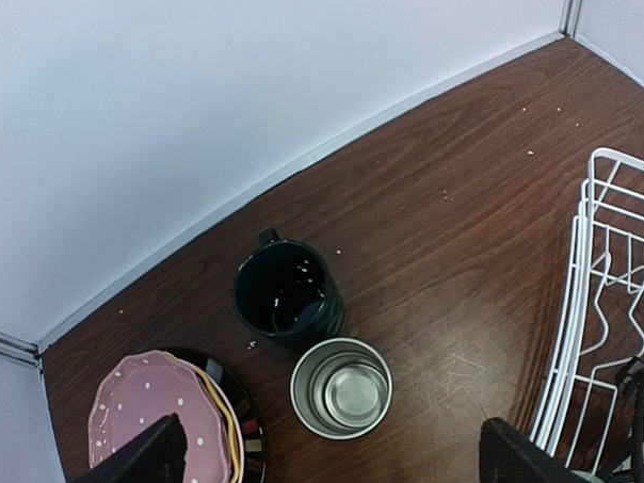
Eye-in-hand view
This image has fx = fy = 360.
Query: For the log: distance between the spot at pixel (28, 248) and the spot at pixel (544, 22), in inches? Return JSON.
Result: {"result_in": 35.9}
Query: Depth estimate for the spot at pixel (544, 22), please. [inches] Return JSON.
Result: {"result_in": 19.8}
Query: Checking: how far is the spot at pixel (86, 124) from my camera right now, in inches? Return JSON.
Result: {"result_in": 12.3}
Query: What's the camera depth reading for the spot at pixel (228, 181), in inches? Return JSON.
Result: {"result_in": 18.4}
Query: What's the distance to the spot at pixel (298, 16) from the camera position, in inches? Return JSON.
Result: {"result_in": 13.6}
